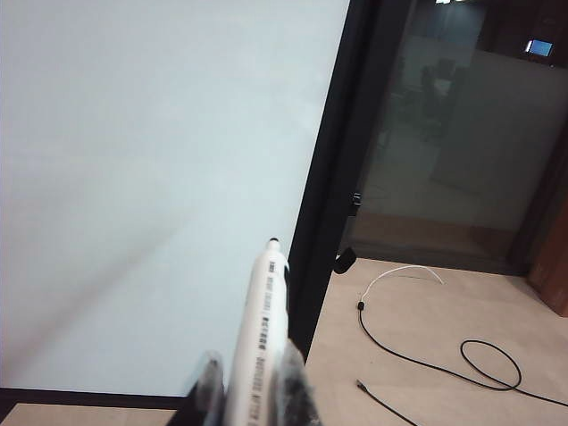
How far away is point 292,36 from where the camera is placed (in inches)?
10.69

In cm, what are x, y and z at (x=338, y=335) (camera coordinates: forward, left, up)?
(161.8, -21.5, -48.7)

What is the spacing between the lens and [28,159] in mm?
286

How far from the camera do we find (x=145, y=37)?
0.864 ft

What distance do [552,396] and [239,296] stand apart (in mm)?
1698

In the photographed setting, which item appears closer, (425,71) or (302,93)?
(302,93)

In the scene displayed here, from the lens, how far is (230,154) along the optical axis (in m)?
0.300

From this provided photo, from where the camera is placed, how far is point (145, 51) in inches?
10.49

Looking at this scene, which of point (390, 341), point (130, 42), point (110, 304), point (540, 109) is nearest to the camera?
point (130, 42)

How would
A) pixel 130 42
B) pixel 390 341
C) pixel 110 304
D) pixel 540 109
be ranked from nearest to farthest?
pixel 130 42
pixel 110 304
pixel 390 341
pixel 540 109

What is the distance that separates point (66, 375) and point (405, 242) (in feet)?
7.033

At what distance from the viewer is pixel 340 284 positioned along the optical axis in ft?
6.553

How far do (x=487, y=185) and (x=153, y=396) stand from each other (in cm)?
224.3

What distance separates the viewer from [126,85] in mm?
273

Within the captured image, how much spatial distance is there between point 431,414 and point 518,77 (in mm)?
1620

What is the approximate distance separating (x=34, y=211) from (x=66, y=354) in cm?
13.2

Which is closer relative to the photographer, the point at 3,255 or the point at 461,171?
the point at 3,255

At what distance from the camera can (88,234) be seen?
1.023 feet

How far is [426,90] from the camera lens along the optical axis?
1949 mm

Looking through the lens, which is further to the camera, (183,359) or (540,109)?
(540,109)

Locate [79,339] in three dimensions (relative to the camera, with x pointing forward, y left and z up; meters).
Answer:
(0.347, 0.173, -0.107)

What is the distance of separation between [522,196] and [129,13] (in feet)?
8.143

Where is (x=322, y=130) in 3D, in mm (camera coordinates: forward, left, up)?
(296, -28, 60)
